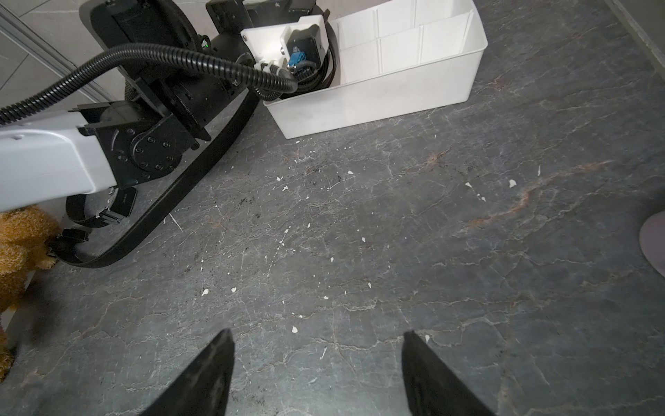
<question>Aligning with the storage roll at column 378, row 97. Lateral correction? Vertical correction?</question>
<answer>right: 3.2 inches, up: 2.8 inches</answer>
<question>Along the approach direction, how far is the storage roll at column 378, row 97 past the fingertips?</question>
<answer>12.5 inches</answer>
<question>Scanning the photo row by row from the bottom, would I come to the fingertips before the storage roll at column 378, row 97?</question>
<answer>yes</answer>
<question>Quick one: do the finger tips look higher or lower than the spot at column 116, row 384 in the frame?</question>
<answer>higher</answer>
